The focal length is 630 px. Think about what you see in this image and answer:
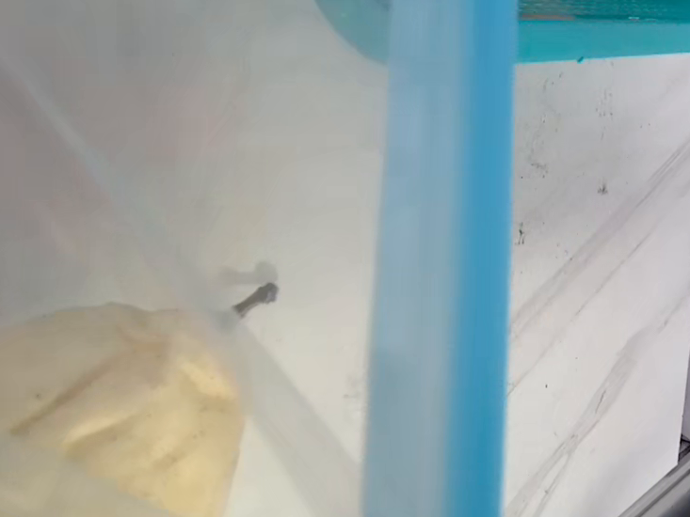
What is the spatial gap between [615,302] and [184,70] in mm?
362

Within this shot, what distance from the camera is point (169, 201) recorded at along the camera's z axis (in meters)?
0.28

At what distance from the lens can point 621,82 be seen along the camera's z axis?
0.44 m

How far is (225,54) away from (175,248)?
0.07 metres

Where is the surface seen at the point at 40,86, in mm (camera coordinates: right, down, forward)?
(-92, -49, 247)

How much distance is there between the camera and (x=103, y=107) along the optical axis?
0.26 m

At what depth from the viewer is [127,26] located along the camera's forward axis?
25.9 cm

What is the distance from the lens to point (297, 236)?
1.009ft

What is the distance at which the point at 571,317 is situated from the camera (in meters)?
0.45

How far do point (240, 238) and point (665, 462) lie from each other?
526 mm

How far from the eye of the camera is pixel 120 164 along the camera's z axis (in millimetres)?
264

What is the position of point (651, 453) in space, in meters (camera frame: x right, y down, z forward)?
(0.306, 0.183, 0.574)

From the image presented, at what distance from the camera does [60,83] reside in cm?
25.0

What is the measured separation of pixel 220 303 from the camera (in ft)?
0.95

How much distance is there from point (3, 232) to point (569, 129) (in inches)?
12.46

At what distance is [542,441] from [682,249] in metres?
0.24

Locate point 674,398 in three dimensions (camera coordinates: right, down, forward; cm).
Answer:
(33.8, 13.3, 59.0)
